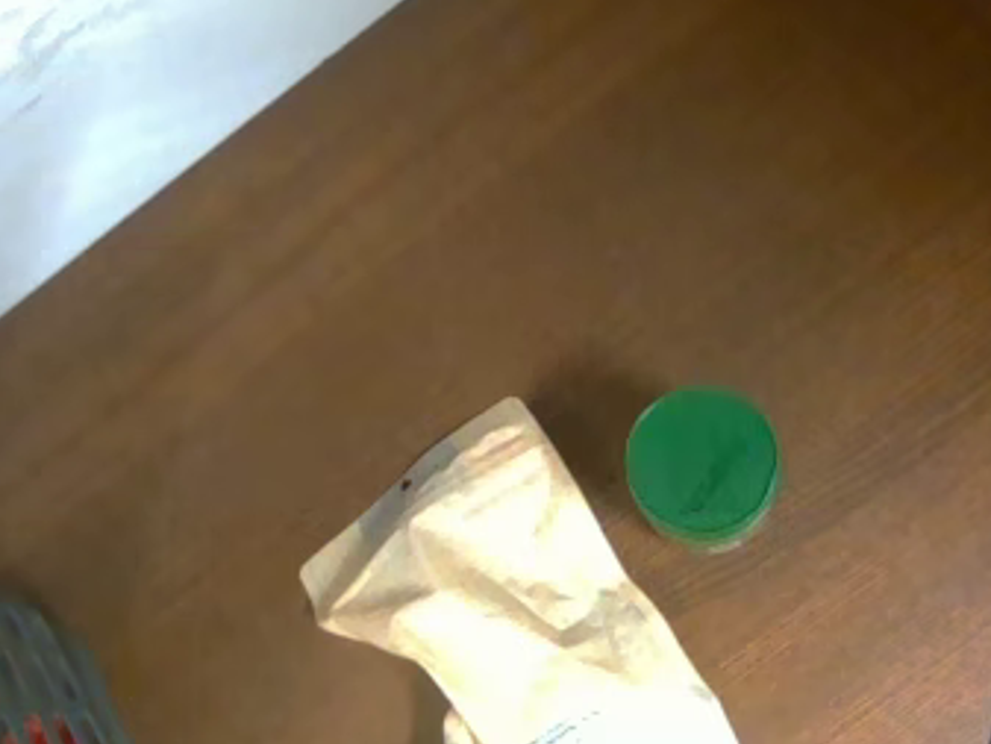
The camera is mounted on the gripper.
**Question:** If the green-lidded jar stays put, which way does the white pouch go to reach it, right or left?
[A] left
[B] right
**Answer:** B

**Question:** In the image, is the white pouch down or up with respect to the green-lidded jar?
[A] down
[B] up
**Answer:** A

